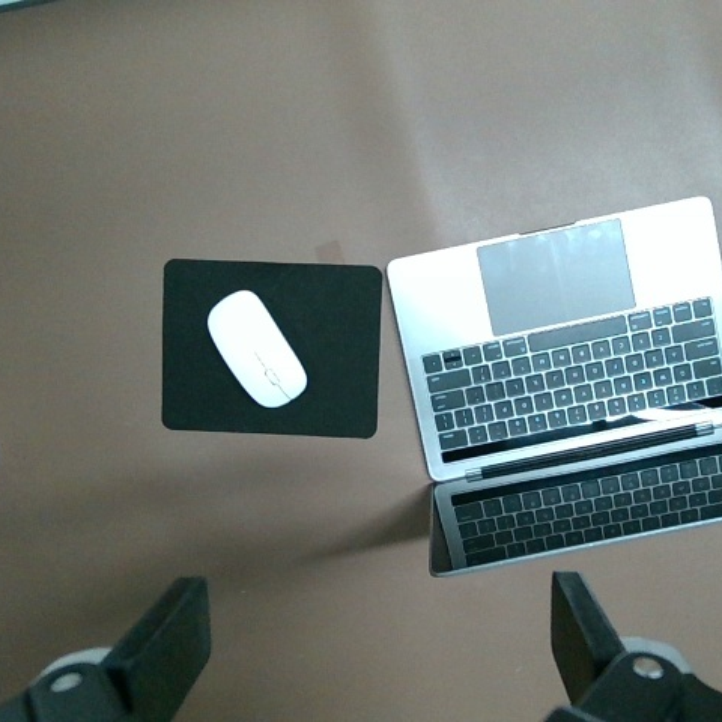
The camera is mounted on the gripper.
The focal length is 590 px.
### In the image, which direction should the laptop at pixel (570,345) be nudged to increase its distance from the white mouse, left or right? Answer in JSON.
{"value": "right"}

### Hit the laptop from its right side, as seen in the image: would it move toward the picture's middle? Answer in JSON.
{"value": "yes"}

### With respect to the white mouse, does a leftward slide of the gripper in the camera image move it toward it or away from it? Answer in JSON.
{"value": "toward it"}

